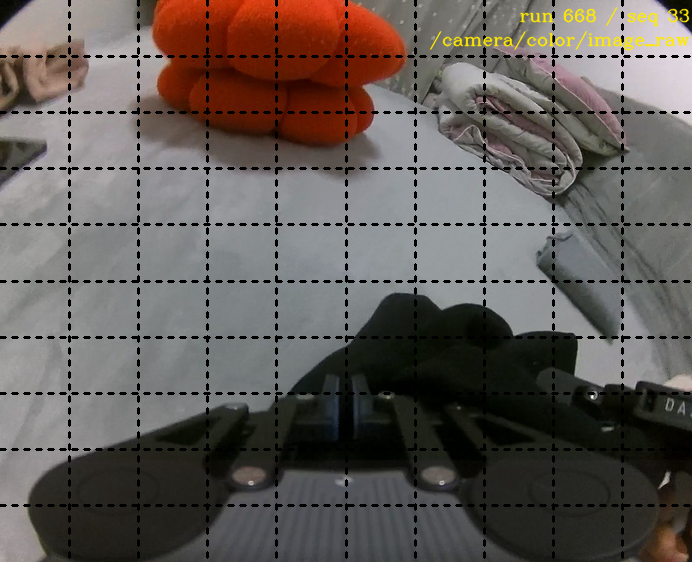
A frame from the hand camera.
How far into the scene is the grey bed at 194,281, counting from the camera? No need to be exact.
approx. 20cm
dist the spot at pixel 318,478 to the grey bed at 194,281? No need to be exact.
approx. 18cm
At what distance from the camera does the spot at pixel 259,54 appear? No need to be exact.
approx. 26cm
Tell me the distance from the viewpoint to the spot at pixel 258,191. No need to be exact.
approx. 30cm
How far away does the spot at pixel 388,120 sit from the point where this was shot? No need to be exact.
approx. 72cm
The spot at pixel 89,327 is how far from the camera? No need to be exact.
approx. 15cm
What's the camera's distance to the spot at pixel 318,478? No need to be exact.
approx. 6cm
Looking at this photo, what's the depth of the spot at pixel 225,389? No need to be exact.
approx. 17cm
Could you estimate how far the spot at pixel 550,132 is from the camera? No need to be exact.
approx. 77cm
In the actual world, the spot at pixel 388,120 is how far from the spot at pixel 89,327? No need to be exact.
approx. 79cm
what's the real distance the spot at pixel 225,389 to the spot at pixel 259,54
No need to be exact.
approx. 32cm
